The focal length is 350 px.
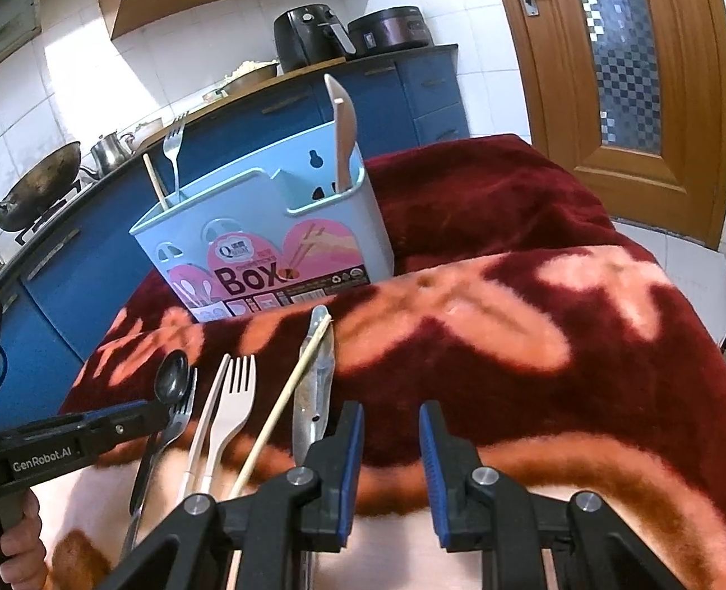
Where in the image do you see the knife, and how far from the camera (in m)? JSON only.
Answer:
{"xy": [320, 377], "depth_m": 0.174}

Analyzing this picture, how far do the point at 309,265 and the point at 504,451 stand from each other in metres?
0.170

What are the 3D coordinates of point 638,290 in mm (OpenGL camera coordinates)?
(154, 6, -149)

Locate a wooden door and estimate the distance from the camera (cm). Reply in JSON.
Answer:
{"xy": [612, 75], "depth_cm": 79.7}

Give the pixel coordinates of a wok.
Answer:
(34, 187)

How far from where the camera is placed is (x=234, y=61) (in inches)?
41.72

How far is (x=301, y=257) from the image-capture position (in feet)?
0.755

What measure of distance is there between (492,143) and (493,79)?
1.072 metres

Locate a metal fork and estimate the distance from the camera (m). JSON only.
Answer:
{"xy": [178, 420], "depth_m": 0.193}

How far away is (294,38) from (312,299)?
1.151 m

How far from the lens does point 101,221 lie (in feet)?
1.797

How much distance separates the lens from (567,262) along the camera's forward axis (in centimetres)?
18.2

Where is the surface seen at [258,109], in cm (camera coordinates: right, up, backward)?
(-26.3, 45.8, -73.3)

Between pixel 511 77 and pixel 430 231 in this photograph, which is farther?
pixel 511 77

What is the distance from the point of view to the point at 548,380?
13.3cm

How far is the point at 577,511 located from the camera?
0.185ft

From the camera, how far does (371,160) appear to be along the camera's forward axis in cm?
49.7

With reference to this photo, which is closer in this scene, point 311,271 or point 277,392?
point 277,392

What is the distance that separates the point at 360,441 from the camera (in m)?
0.098

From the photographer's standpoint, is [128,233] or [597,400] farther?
[128,233]

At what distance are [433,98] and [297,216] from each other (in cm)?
123.0
